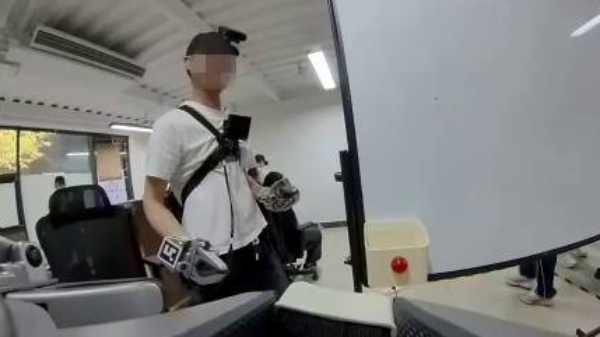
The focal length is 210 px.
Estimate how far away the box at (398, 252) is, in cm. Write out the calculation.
True size ≈ 11.9 cm
Opposite edges: (365, 255), (428, 250)
Size in pixels = √((428 − 365)² + (255 − 250)²) = 63 px
Depth = focal length × true size ÷ size in pixels = 210 × 11.9 ÷ 63 = 39.7 cm
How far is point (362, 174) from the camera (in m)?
0.475
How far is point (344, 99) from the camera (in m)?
0.471
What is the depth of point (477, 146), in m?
0.429
